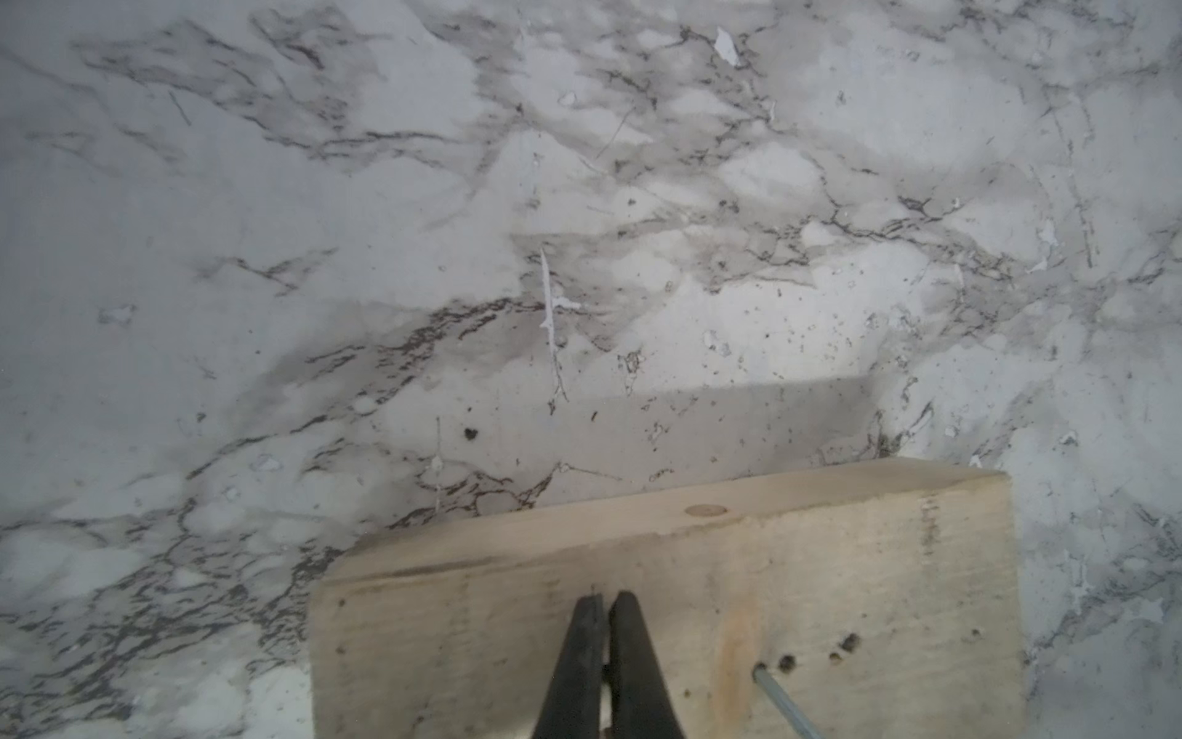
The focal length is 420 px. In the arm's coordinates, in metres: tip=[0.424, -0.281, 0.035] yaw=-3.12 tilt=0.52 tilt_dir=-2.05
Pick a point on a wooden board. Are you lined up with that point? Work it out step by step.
Wooden board: pixel (872, 550)
Spot straight below the gripper: (573, 561)
Gap right in the picture ≈ 0.067 m
Gap up in the picture ≈ 0.010 m
Picture right, in the arm's axes = (cos(yaw), sin(yaw)) = (cos(-3.12), sin(-3.12)) = (-1.000, -0.022)
Picture up, in the arm's axes = (-sin(yaw), cos(yaw)) = (0.022, -1.000)
Move = gap right × picture right + gap up × picture up = 0.067 × (-1.000, -0.022) + 0.010 × (0.022, -1.000) = (-0.067, -0.011) m
Target = tip + move = (0.424, -0.281) + (-0.067, -0.011) = (0.357, -0.292) m
Length of the move = √((-0.067)² + (-0.011)²) = 0.068 m
Lined up (within 0.02 m)? 0.068 ≥ 0.02, so no
